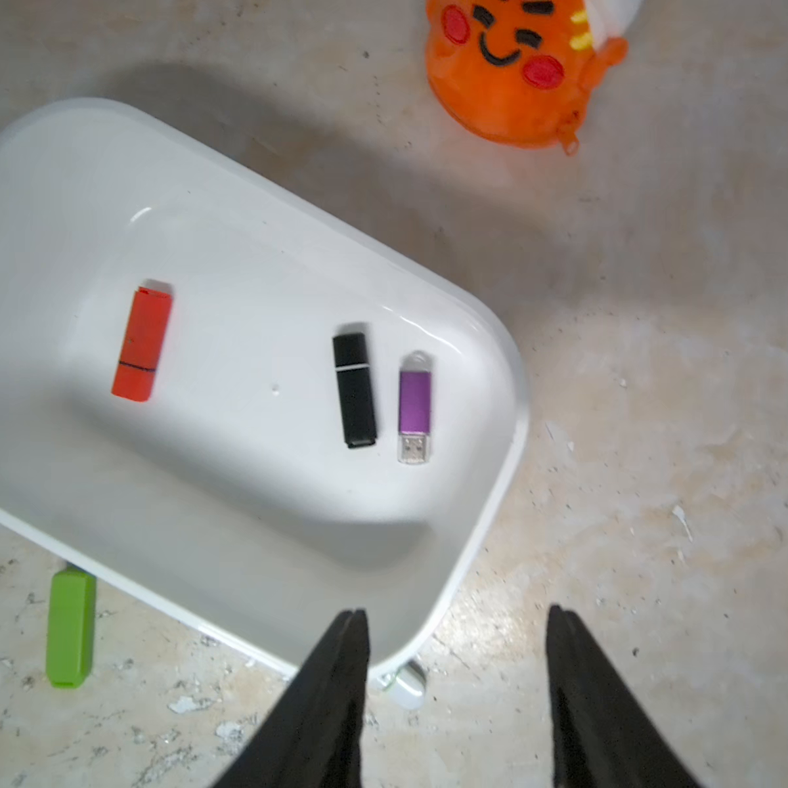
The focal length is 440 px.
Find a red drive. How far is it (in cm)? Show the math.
Position in the image: (151, 305)
Edges: (129, 399), (155, 290)
Apparent size = √((155 − 129)² + (399 − 290)²) = 112 px
True size ≈ 5.6 cm
Distance = focal length × true size / apparent size = 440 × 5.6 / 112 = 22.0 cm
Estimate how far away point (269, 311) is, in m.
0.24
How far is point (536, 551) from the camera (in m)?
0.25
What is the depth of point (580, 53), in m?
0.19
